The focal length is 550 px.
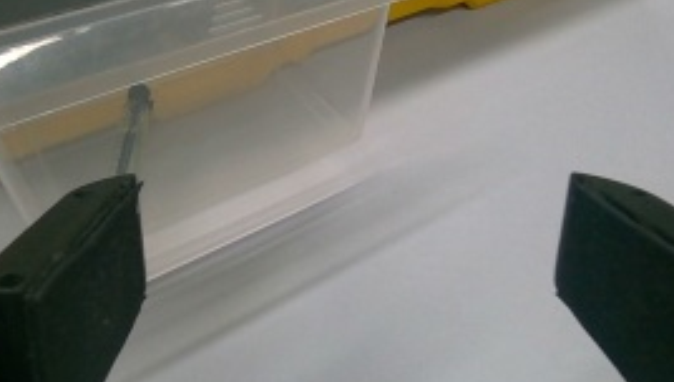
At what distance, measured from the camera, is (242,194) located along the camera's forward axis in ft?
0.69

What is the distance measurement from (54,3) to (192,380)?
0.13 metres

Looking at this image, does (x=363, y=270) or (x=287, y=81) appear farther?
(x=363, y=270)

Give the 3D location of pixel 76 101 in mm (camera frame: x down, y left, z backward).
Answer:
(-18, 53, -107)

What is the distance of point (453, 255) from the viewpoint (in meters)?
0.20

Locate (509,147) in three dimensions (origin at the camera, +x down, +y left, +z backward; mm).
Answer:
(-19, -75, -245)

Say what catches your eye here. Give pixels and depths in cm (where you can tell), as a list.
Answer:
- pulled-out clear drawer (177, 61)
- screw (132, 129): 13.5 cm

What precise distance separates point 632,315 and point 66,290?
0.08m

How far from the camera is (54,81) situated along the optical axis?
10.3 cm

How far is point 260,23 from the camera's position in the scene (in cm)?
12.2

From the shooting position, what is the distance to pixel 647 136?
25.9cm

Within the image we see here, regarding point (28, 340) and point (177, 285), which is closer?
point (28, 340)

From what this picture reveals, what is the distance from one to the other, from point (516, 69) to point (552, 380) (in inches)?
6.38

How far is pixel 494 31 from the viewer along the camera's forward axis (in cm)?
30.3

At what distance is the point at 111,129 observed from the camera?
0.430 ft

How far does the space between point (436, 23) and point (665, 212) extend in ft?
0.79

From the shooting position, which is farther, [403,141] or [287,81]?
[403,141]

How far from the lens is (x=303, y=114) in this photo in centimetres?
17.6
